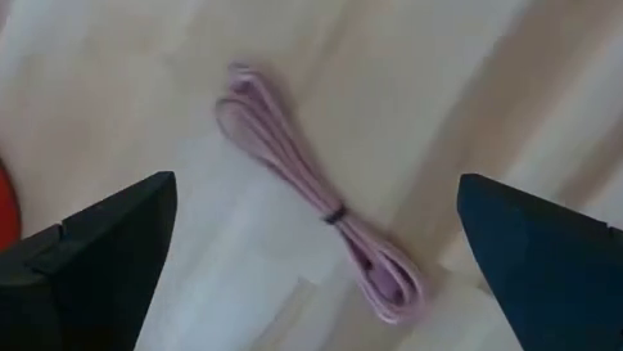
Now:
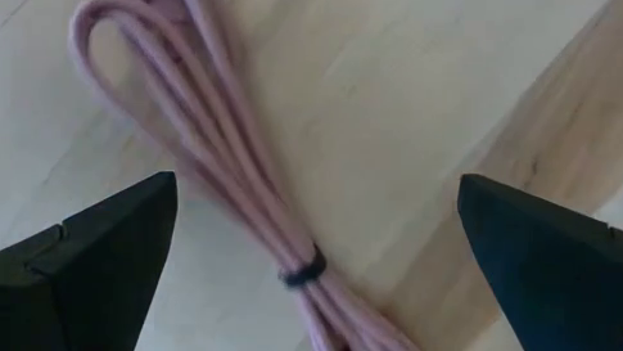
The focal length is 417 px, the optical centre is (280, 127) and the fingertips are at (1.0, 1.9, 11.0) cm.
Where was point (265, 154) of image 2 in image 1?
[308, 158]
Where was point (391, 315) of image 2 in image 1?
[392, 240]
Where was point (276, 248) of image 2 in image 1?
[318, 205]
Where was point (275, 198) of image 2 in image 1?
[317, 181]
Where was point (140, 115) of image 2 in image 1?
[245, 147]
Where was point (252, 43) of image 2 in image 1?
[296, 102]
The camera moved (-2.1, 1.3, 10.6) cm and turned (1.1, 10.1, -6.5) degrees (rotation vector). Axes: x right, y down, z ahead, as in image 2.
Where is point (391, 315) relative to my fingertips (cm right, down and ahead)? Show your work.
Match in image 1: (392, 240)
Lens distortion: small
Without the rotation = (392, 240) rotated by (-1.1, -10.1, 6.5) degrees = (303, 253)
Shift in x = 303 - 391 = -88 px
Pixels from centre = 303 - 280 = 23 px
Depth = (focal length * move right - pixels from centre * move ahead) / shift = (417 * (-2.1) - 23 * 10.6) / (-88) = (-875.7 - 243.8) / (-88) = -1119.5 / (-88) = 12.7 cm
Right of the camera = (x - centre x) * depth / focal length = (391 - 280) * 12.7 / 417 = 3.4 cm
Down from the camera = (y - centre y) * depth / focal length = (315 - 127) * 12.7 / 417 = 5.7 cm
Offset = (right, down, depth) - fingertips = (3.4, 5.7, 12.7) - (1.0, 1.9, 11.0) = (2.4, 3.8, 1.7) cm
Between the fingers? no
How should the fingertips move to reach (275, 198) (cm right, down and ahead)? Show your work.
Match in image 1: (317, 181)
Lens distortion: small
Without the rotation = (317, 181) rotated by (-1.1, -10.1, 6.5) degrees = (237, 189)
Shift in x = 237 - 275 = -38 px
Pixels from centre = 237 - 280 = -43 px
Depth = (focal length * move right - pixels from centre * move ahead) / shift = (417 * (-2.1) - (-43) * 10.6) / (-38) = (-875.7 - (-455.8)) / (-38) = -419.9 / (-38) = 11.0 cm
Right of the camera = (x - centre x) * depth / focal length = (275 - 280) * 11.0 / 417 = -0.1 cm
Down from the camera = (y - centre y) * depth / focal length = (198 - 127) * 11.0 / 417 = 1.9 cm
Offset = (right, down, depth) - fingertips = (-0.1, 1.9, 11.0) - (1.0, 1.9, 11.0) = (-1.1, 0.0, 0.0) cm
Between the fingers? yes
